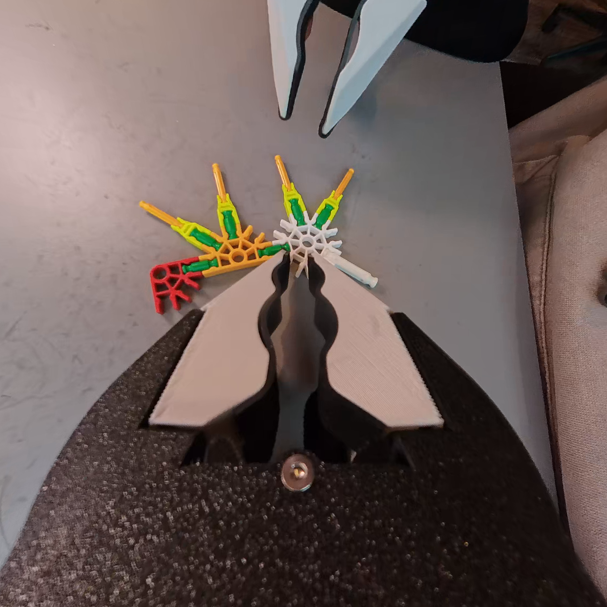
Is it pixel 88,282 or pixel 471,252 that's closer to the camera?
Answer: pixel 88,282
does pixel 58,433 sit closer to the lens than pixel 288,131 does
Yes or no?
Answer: yes
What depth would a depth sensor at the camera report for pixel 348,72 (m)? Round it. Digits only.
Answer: 0.13
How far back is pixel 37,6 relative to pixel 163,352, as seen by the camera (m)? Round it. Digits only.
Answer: 0.09
